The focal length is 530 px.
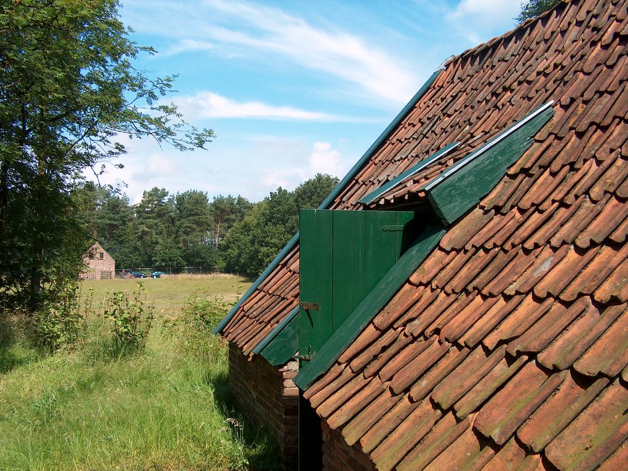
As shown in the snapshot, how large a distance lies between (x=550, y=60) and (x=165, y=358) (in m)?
8.31

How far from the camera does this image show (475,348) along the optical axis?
2598 millimetres

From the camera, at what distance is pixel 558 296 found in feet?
7.95

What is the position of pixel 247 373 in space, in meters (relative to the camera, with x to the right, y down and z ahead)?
(-0.90, 1.87, 7.14)

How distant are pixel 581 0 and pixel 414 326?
366 cm

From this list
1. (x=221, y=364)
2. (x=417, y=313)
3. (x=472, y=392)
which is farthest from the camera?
(x=221, y=364)

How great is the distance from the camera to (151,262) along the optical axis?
3056 inches

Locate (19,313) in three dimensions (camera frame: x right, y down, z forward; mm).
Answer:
(-7745, 2066, 13855)

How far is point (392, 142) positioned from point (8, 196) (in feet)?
31.3

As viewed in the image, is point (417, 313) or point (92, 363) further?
point (92, 363)

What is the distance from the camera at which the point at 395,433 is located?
100.0 inches

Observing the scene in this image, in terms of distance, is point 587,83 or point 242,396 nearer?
point 587,83

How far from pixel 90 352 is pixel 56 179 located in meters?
4.24

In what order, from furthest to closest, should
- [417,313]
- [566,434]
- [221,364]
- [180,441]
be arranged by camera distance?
[221,364] → [180,441] → [417,313] → [566,434]

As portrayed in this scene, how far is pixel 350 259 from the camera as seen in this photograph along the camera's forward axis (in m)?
3.88

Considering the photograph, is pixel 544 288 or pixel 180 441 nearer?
pixel 544 288

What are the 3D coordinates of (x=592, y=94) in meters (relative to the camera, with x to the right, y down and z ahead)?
(1.89, -0.96, 3.58)

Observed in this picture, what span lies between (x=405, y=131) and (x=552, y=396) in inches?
189

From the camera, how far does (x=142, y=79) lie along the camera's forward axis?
12412 millimetres

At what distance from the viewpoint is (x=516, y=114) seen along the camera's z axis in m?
4.22

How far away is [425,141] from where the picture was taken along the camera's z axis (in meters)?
5.65

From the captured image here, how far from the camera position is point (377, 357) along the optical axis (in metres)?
3.24

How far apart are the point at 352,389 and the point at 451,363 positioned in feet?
2.45
